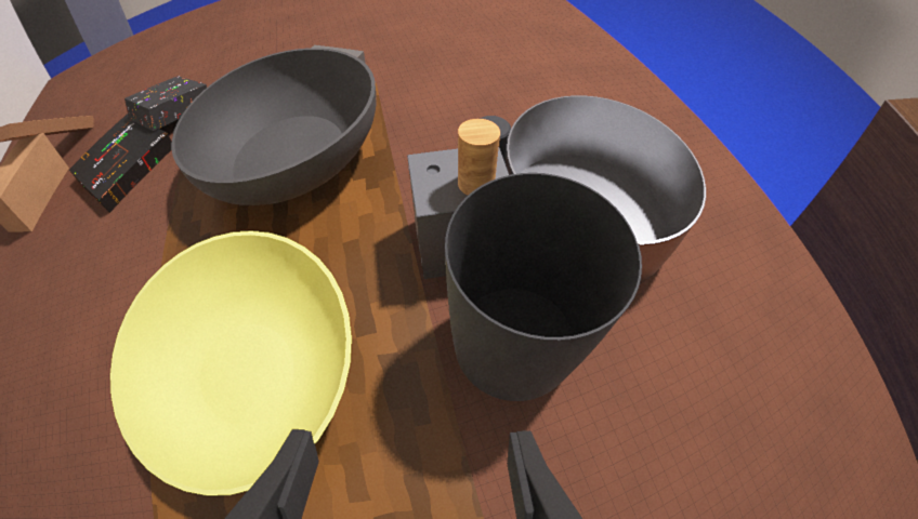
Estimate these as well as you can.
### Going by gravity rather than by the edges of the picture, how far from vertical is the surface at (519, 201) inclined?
About 1°.

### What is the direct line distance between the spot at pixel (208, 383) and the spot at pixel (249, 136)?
About 0.262 m.

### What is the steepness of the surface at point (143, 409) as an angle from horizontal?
About 55°.

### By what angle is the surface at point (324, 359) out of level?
About 42°.

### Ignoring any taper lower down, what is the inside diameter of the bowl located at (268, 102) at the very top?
About 0.187 m.

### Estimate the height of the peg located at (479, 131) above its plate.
About 0.043 m.

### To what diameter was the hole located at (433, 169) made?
About 0.009 m.

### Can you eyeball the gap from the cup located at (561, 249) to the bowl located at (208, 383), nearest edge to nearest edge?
About 0.058 m.

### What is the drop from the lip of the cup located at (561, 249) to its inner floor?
About 0.115 m.

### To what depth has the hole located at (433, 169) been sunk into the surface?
About 0.003 m.

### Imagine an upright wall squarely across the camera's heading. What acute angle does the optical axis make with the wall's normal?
About 57°.

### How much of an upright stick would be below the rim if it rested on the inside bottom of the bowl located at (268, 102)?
About 0.062 m.

